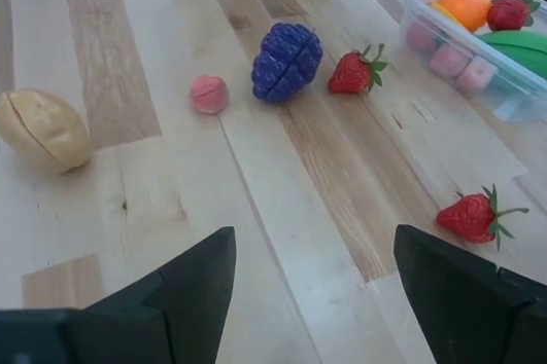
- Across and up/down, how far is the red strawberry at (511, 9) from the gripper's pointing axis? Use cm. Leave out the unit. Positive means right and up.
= 19.0, 9.5
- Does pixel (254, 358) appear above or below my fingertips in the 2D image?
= below
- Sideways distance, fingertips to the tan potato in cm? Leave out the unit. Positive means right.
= -14.9
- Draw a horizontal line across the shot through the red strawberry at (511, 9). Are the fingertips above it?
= no
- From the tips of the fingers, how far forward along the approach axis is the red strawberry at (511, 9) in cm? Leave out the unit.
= 23.2
